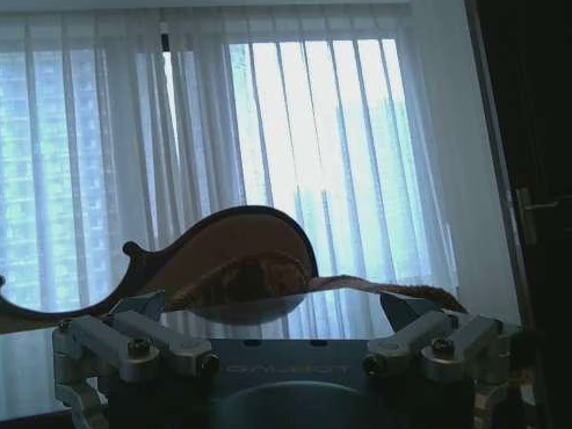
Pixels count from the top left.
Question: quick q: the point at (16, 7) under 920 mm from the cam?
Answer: no

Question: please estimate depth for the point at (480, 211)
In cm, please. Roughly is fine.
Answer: 216 cm

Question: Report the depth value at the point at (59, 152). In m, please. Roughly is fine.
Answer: 2.43 m

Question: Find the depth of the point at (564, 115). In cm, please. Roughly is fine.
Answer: 194 cm

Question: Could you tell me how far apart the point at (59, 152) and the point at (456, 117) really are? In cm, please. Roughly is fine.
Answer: 210 cm

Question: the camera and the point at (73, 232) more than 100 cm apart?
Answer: yes

